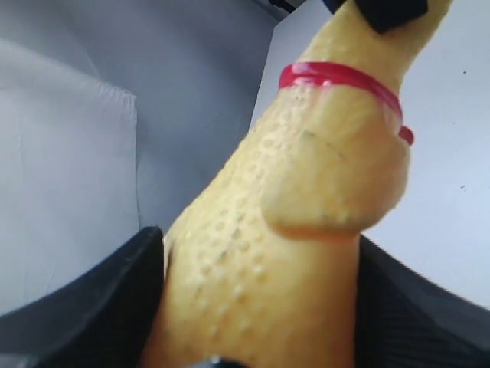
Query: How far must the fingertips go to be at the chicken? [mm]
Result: ~30 mm
